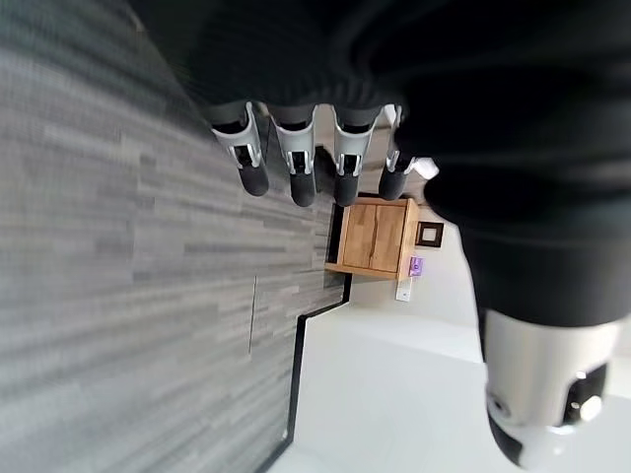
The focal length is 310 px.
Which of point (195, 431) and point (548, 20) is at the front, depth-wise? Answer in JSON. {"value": "point (548, 20)"}
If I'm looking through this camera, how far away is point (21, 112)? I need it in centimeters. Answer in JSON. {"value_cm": 50.0}
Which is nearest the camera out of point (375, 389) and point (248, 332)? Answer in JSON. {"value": "point (248, 332)"}
